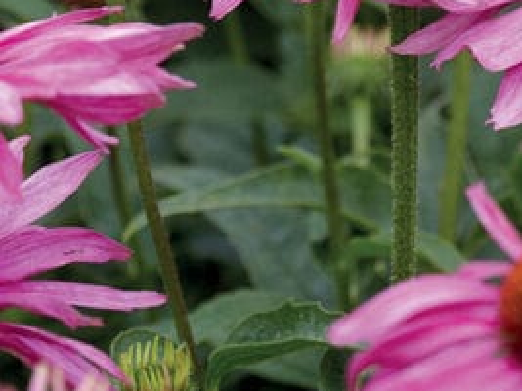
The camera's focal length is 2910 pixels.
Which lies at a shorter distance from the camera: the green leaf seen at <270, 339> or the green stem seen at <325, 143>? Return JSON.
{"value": "green leaf"}
